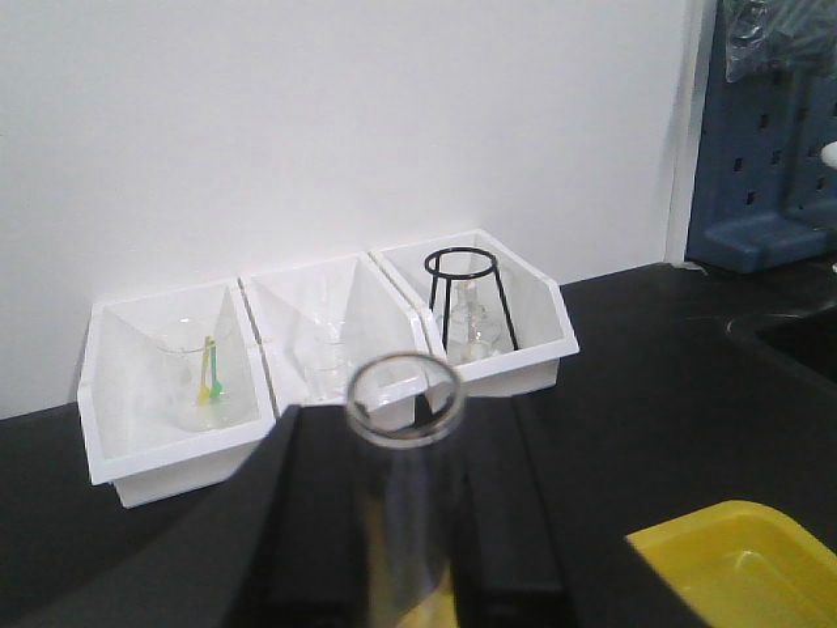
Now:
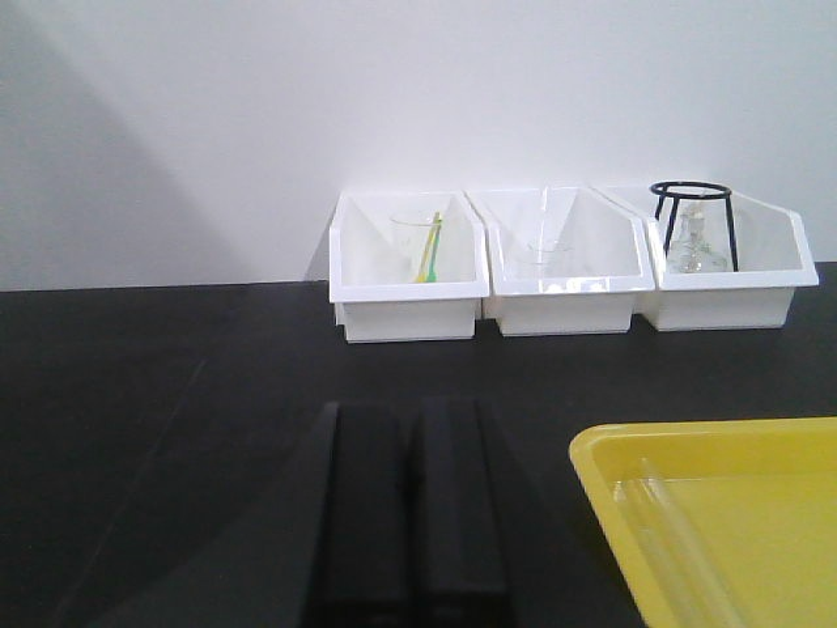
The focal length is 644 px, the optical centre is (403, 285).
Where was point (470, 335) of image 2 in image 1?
hidden
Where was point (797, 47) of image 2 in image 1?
[540, 96]
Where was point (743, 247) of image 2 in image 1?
[514, 307]
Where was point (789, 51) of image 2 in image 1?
[533, 101]
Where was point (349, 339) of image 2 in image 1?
[126, 504]
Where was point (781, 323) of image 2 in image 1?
[553, 383]
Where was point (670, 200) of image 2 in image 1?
[442, 282]
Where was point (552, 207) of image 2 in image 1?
[334, 278]
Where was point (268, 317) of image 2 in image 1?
[26, 478]
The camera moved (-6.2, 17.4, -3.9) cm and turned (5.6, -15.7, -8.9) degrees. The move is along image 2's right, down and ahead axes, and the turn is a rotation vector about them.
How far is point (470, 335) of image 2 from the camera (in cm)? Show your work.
Same point in image 1: hidden, so can't triangulate
Depth ≈ 66.1 cm
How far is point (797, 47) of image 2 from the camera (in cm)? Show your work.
Same point in image 1: (540, 96)
Lens distortion: small
With the camera's turn undone = (540, 96) rotated by (-5.6, 15.7, 8.9) degrees = (761, 186)
Shift in y = 186 - 47 = 139 px
Pixels from centre = 186 - 285 = -99 px
Depth = (focal length · move down - pixels from centre · move ahead) / shift = (644 · 17.4 - (-99) · (-3.9)) / 139 = (11205.6 - 386.1) / 139 = 10819.5 / 139 = 77.8 cm
